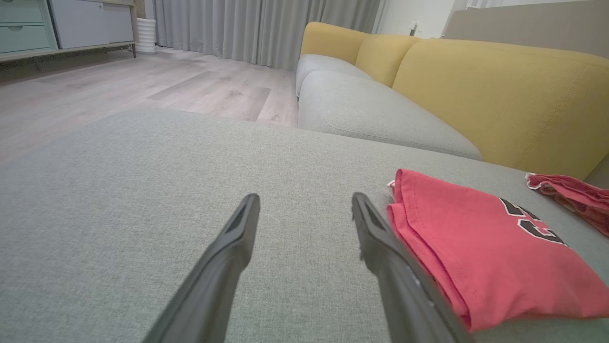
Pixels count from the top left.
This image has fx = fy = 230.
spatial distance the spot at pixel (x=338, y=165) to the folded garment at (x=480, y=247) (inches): 7.7
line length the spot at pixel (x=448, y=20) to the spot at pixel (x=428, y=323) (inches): 84.1
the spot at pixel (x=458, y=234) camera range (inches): 8.9
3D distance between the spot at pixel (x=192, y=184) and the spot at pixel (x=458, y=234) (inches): 11.1
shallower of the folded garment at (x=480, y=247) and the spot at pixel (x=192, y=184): folded garment at (x=480, y=247)
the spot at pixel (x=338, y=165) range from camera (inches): 13.6
